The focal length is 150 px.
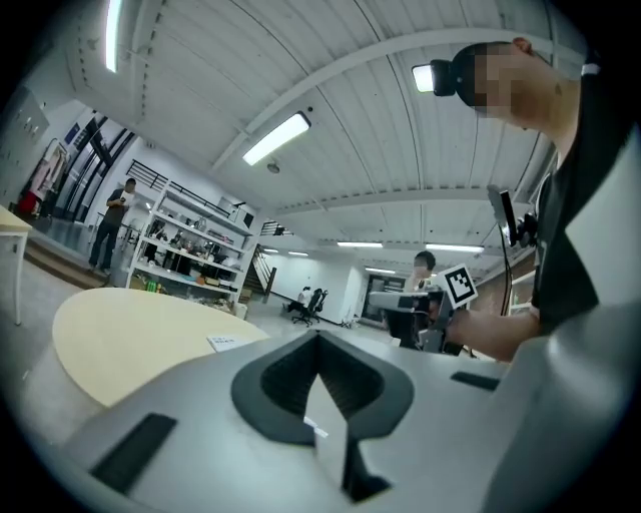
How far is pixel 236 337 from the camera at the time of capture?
665mm

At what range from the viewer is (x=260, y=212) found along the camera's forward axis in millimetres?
3648

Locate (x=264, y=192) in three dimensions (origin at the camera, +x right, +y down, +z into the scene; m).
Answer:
(-1.271, -1.504, 3.331)

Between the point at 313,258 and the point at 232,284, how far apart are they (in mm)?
3791

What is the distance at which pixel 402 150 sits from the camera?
151.7 cm

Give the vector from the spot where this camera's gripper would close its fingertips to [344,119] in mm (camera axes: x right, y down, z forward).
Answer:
(280, -1598, 1248)

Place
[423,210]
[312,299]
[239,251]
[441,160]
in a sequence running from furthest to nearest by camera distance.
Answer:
1. [312,299]
2. [239,251]
3. [423,210]
4. [441,160]

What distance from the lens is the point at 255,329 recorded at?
0.869 meters

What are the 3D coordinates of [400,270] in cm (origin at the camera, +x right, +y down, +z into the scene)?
(309.2, 52.7, 533.2)

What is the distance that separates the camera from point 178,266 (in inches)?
98.14

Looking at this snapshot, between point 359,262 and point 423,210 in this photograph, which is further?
point 359,262

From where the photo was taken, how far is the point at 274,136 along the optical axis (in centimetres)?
140.1

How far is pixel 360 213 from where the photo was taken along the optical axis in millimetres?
3214

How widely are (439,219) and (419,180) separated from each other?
1.158 m

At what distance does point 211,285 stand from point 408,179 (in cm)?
373.7

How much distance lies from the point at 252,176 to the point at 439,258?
560.3 centimetres

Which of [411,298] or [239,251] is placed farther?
[239,251]

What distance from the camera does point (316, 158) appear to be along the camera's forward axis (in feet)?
6.725

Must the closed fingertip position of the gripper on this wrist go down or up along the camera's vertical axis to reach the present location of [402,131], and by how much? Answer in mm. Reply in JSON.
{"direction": "up", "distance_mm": 1444}

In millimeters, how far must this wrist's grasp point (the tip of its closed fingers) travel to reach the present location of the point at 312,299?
4405

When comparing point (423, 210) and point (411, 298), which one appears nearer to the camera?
point (411, 298)

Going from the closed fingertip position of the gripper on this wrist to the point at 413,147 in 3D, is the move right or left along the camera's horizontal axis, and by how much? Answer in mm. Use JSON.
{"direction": "right", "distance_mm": 1128}

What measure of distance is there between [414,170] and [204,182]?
30.094 ft

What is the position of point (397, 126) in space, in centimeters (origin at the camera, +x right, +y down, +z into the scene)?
(85.9, -142.0, 124.7)

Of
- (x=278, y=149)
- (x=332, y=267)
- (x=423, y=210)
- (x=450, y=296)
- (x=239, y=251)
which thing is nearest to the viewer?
(x=450, y=296)

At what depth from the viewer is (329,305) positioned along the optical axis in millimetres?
5502

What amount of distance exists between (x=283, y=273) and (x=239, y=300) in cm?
311.1
